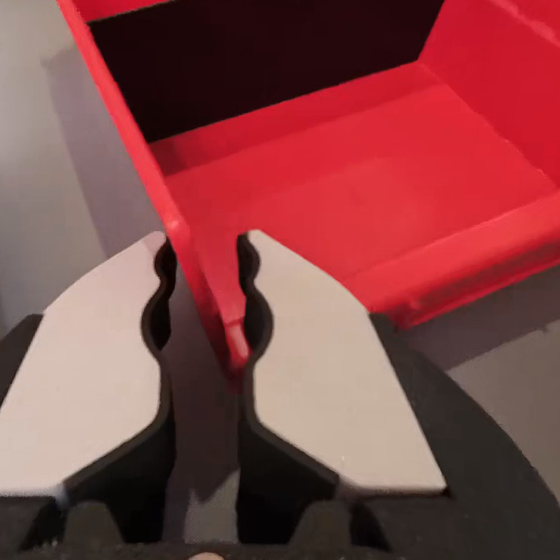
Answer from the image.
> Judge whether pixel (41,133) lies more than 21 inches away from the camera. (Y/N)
N
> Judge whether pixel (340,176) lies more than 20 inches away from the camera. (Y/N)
N
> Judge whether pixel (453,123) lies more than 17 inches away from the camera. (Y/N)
N
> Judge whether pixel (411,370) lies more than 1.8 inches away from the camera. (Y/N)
Y
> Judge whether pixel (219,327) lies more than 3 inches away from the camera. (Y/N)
Y
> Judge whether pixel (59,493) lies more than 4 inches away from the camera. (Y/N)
N
